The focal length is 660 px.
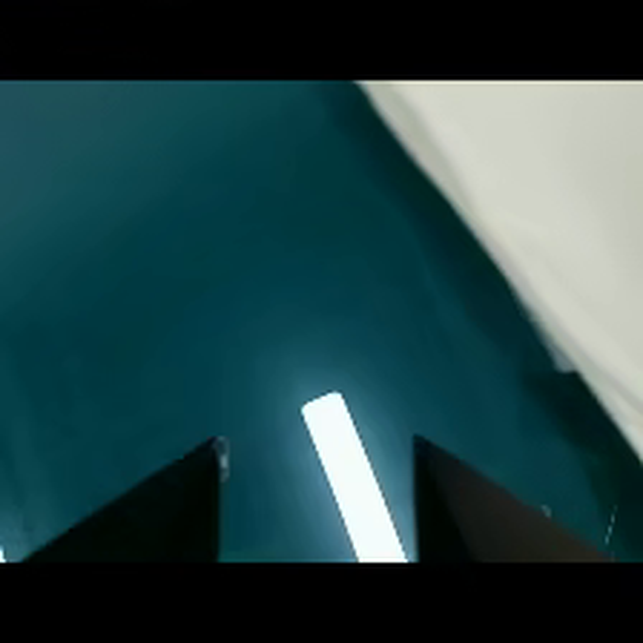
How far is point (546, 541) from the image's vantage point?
113 millimetres

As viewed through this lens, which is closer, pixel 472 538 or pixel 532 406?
pixel 472 538

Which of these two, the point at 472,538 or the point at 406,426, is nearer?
the point at 472,538

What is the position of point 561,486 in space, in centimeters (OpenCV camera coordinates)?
(15.1, 6.9, 35.4)

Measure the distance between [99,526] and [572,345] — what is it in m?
0.30

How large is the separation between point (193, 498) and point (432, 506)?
56mm

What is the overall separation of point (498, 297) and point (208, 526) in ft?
0.88

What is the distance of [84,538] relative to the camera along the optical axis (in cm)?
10.9

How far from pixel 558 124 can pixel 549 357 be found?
124 mm

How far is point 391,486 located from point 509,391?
0.285 feet

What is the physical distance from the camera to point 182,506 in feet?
0.41

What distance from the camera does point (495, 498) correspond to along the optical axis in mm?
131

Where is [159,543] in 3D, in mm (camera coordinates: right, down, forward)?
(-21, 32, 113)

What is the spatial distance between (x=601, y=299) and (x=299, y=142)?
0.629 feet

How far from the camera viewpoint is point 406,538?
0.38 metres

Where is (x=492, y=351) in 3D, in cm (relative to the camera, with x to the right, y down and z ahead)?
(11.9, -0.3, 36.7)

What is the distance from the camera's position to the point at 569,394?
0.35 metres

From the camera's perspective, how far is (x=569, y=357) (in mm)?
349

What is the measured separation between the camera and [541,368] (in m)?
0.36

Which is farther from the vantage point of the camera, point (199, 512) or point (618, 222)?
point (618, 222)

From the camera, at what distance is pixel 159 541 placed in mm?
113
